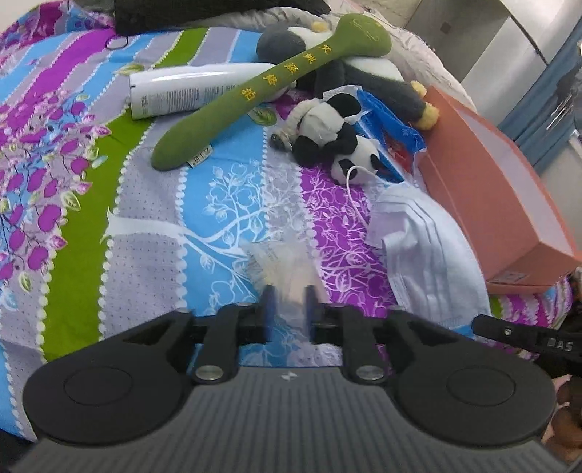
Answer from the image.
Which is farther away in this picture, the grey penguin plush at (363,72) or the mask at (429,247)?
the grey penguin plush
What's the depth to pixel (505,108) in millimeters?
1660 mm
Is the distance from the camera to the blue packet at (393,134) smaller than the distance from the camera to the white tube at (189,91)? Yes or no?
no
How far back from the lens is the green plush stick at (254,91) in millimeters?
272 mm
Guess how far pixel (97,279) is from the lens. Give it in millimeters.
156 mm
Looking at this photo, what's the depth of the orange box at (509,189) in millimeters?
240 mm
